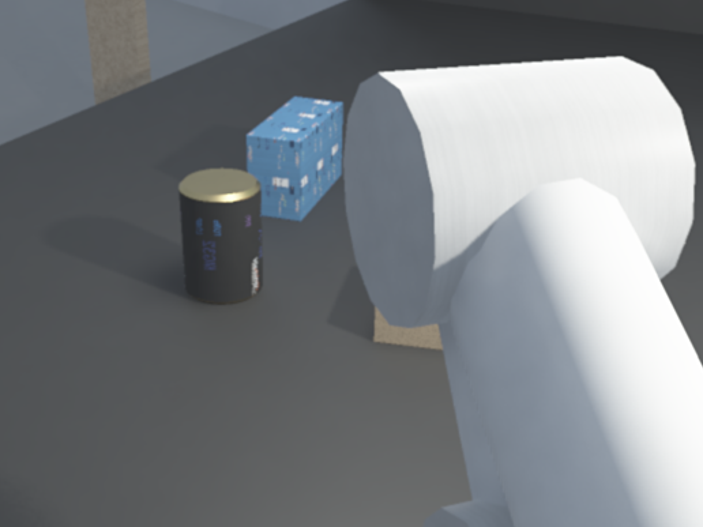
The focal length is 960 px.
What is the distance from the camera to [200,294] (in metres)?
0.89

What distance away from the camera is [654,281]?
1.137ft

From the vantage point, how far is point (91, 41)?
8.608 feet

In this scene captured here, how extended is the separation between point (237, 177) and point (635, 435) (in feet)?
2.08

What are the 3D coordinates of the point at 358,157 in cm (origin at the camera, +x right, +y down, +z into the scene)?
(0.3, -4.7, 42.2)

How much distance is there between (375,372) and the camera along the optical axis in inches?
31.37

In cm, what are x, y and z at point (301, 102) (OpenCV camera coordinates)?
(-5.9, -19.2, 114.7)

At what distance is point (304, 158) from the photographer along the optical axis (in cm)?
104.5

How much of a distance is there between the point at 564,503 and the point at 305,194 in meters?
0.80

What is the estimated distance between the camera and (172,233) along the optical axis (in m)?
1.03

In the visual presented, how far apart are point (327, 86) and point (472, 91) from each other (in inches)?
46.96

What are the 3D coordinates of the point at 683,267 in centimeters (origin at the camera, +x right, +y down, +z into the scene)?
(34.6, 0.4, 98.7)

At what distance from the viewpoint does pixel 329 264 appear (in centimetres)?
97.3

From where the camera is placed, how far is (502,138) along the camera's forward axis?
1.185ft

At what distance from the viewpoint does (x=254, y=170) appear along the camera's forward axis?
105.6 cm

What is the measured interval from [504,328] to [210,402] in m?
0.46
